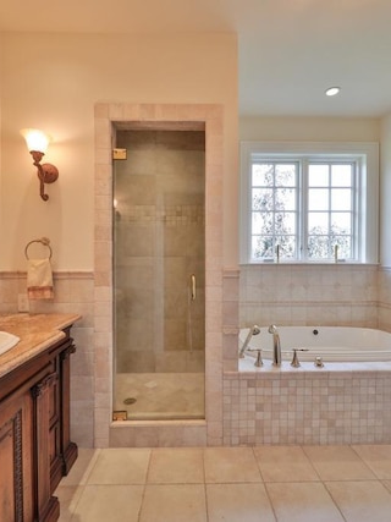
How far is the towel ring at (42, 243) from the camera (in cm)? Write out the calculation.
Opposite edges: (23, 249), (52, 249)
True size ~ 18.9 cm
Apparent size = 52 - 23 = 29 px
Focal length ~ 310 px
Depth = focal length * true size / apparent size = 310 * 18.9 / 29 = 202.0 cm
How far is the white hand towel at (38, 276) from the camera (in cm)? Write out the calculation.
Opposite edges: (40, 259), (40, 299)
True size ~ 25.4 cm
Apparent size = 299 - 259 = 40 px
Depth = focal length * true size / apparent size = 310 * 25.4 / 40 = 196.8 cm
